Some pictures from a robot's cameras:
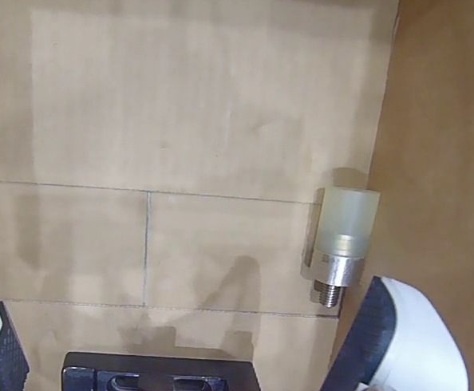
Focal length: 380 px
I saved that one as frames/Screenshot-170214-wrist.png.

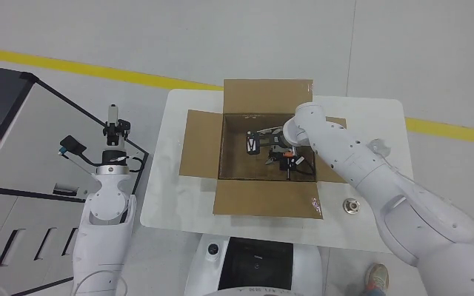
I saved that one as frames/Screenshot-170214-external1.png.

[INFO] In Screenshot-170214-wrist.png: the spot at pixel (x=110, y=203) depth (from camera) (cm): 19.2
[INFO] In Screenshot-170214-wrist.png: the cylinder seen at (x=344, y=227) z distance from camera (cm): 19.2
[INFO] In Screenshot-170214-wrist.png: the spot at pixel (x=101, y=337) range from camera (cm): 19.8
